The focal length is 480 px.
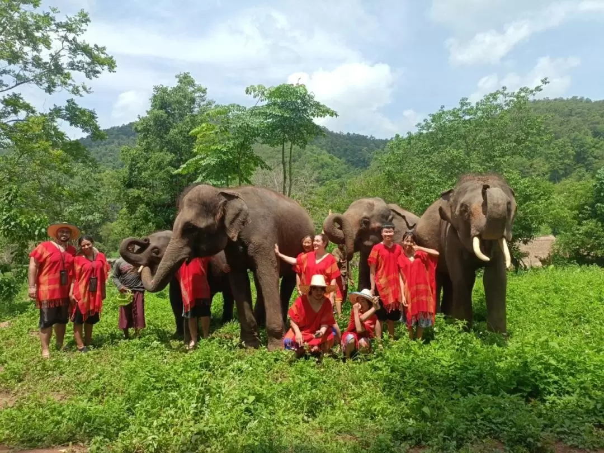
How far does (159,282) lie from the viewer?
638cm

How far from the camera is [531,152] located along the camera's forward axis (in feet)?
65.6

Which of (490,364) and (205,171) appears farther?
(205,171)

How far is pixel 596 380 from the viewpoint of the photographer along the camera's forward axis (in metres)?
4.42

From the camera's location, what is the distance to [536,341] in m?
5.66

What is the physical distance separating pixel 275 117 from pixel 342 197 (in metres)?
9.45

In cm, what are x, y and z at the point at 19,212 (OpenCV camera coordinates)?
(-767, -39, 1295)

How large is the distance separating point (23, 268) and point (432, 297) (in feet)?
39.5

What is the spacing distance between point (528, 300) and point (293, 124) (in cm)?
1108

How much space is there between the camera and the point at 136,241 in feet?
26.1

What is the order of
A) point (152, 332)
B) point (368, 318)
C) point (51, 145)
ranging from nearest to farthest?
point (368, 318) < point (152, 332) < point (51, 145)

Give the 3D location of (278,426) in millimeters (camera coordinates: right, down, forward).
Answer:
(-203, 1758, 4176)

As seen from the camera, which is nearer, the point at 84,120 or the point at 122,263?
the point at 122,263

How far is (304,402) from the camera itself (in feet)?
15.0

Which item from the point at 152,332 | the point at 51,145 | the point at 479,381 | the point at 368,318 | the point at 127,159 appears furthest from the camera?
the point at 127,159

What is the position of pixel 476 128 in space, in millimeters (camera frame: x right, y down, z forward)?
(7177, -4021, 19625)

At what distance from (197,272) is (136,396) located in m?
2.80

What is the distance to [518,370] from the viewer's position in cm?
473

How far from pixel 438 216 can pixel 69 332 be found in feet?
23.6

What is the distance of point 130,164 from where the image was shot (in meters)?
26.6

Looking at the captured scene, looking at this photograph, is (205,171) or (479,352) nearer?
(479,352)

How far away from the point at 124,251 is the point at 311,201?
55.9 feet

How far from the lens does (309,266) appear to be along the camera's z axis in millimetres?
6477
